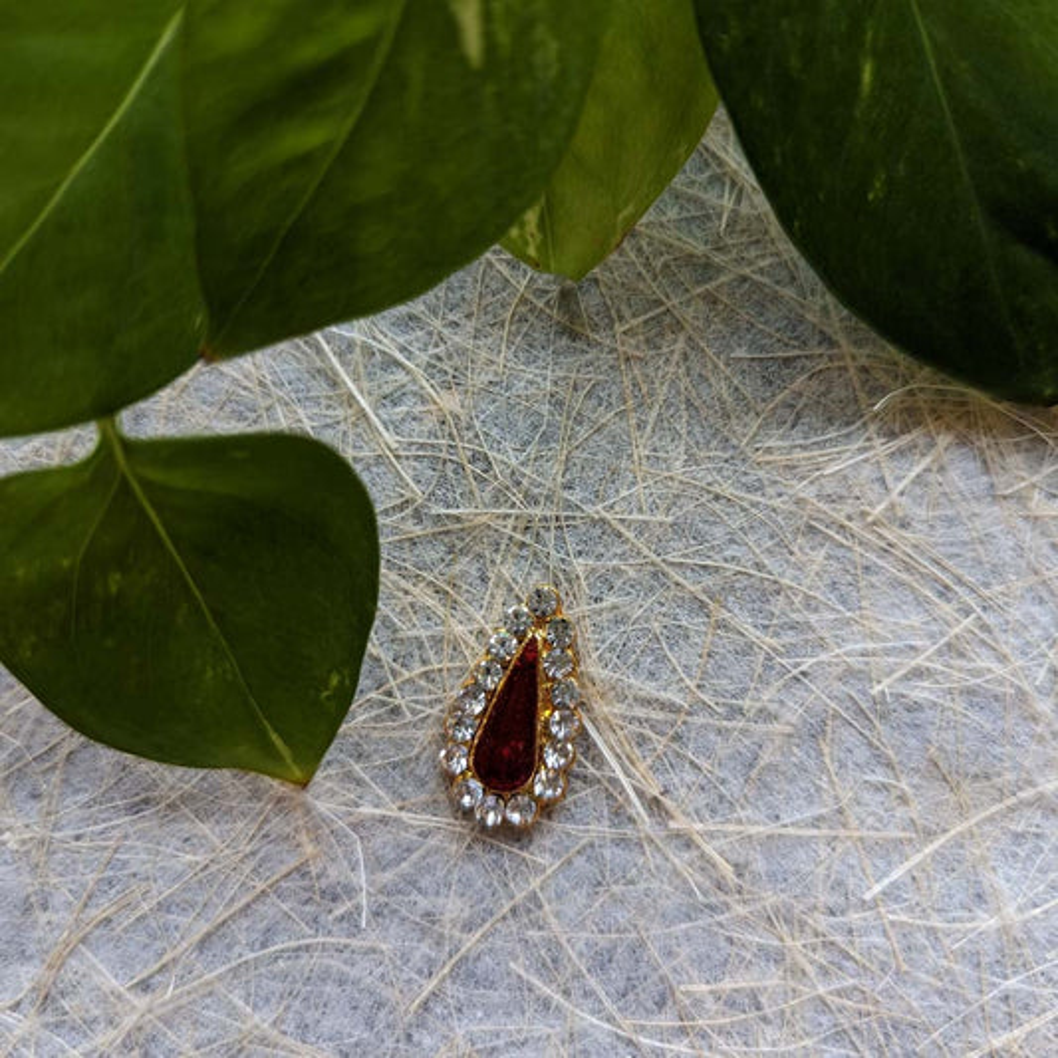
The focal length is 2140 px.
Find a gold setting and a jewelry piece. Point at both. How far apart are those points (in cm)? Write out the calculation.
Gold setting: pixel (477, 717), depth ~ 19.7 cm
Jewelry piece: pixel (517, 717), depth ~ 19.7 cm
Offset across the image ~ 0.4 cm
Depth offset = 19.7 - 19.7 = 0.0 cm
Straight-line distance = sqrt(offset across the image**2 + depth offset**2) = sqrt(0.4**2 + 0.0**2) = 0.4 cm
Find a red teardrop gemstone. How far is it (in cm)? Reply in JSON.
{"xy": [511, 727], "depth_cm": 19.7}
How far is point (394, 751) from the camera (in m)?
0.19
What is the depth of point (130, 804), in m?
0.19
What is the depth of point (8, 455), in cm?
20.7
